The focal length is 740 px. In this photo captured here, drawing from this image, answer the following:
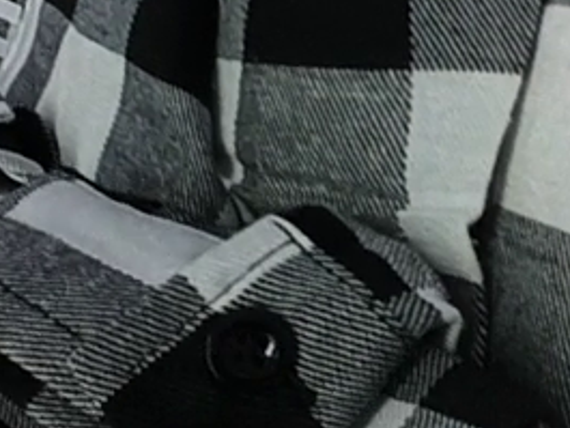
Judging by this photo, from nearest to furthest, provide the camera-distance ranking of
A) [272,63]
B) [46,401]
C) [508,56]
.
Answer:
[46,401]
[508,56]
[272,63]

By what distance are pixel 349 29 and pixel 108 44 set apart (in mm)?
62

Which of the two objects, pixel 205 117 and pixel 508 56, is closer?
pixel 508 56

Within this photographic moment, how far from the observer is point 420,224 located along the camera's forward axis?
0.396 ft

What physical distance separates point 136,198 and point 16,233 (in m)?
0.044

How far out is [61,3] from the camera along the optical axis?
20.1cm

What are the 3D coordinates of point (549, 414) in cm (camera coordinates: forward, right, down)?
(10.6, 4.0, 3.1)

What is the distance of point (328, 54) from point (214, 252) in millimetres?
46

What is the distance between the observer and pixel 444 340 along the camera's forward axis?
11.1 centimetres

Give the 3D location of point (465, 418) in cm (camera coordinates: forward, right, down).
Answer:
(9.8, 2.5, 2.9)

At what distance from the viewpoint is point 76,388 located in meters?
0.093

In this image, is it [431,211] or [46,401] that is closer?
[46,401]

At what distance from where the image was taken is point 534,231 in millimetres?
115

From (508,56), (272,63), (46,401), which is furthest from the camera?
(272,63)

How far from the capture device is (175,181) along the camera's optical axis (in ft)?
0.497

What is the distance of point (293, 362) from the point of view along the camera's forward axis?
100mm

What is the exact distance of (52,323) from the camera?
99 mm

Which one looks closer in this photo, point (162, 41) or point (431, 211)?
point (431, 211)

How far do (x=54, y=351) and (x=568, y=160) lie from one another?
0.081 meters

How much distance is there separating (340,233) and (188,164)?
4.9 cm

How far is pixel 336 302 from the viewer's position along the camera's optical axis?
104mm

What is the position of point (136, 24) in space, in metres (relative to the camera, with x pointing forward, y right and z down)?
(0.156, -0.033, -0.041)

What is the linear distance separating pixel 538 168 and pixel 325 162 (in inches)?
1.52
